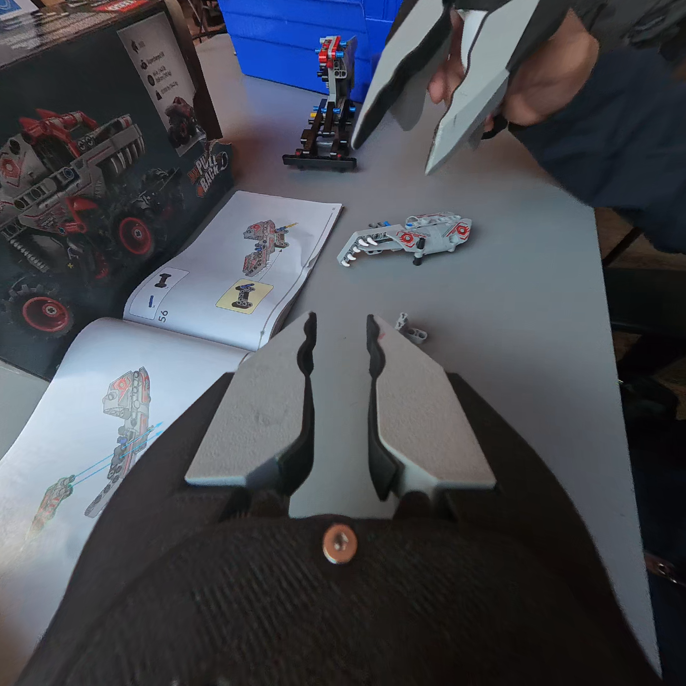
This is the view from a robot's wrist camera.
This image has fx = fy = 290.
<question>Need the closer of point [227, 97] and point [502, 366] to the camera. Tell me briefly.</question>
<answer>Going with point [502, 366].</answer>
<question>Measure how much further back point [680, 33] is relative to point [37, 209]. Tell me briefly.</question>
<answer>Roughly 20 inches farther from the camera.</answer>
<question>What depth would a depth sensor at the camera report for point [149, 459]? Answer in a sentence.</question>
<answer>It's roughly 3 inches from the lens.</answer>
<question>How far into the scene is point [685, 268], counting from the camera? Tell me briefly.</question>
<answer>Depth: 47 inches.</answer>
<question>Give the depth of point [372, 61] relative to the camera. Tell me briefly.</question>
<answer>Close to 15 inches.</answer>
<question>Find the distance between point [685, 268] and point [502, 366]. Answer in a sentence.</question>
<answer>It's about 66 inches.</answer>
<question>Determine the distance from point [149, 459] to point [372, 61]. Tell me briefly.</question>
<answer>Somewhere around 21 inches.</answer>
